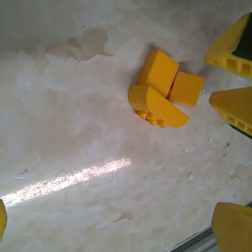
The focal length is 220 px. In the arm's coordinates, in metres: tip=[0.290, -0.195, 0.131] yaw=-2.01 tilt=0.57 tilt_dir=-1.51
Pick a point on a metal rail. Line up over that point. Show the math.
Metal rail: pixel (198, 247)
Where the gripper would land: (45, 149)
Offset right in the image ≈ 0.228 m
Offset up in the image ≈ -0.193 m
Image right, in the arm's axes = (cos(yaw), sin(yaw)) = (cos(-2.01), sin(-2.01)) = (-0.425, -0.905)
Image up, in the arm's axes = (-sin(yaw), cos(yaw)) = (0.905, -0.425)
Move = offset right * image right + offset up * image up = 0.228 * (-0.425, -0.905) + (-0.193) * (0.905, -0.425) = (-0.272, -0.124) m
Goal = tip + move = (0.290, -0.195) + (-0.272, -0.124) = (0.018, -0.319) m
Distance to move = sqrt((-0.272)^2 + (-0.124)^2) = 0.299 m
Lined up before the move (within 0.02 m)? 0.299 >= 0.02, so no
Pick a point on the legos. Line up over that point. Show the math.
Legos: pixel (163, 90)
Where the gripper would land: (45, 149)
Offset right in the image ≈ 0.118 m
Offset up in the image ≈ 0.052 m
Image right, in the arm's axes = (cos(yaw), sin(yaw)) = (cos(-2.01), sin(-2.01)) = (-0.425, -0.905)
Image up, in the arm's axes = (-sin(yaw), cos(yaw)) = (0.905, -0.425)
Move = offset right * image right + offset up * image up = 0.118 * (-0.425, -0.905) + 0.052 * (0.905, -0.425) = (-0.003, -0.129) m
Goal = tip + move = (0.290, -0.195) + (-0.003, -0.129) = (0.287, -0.324) m
Distance to move = sqrt((-0.003)^2 + (-0.129)^2) = 0.129 m
Lined up before the move (within 0.02 m)? 0.129 >= 0.02, so no
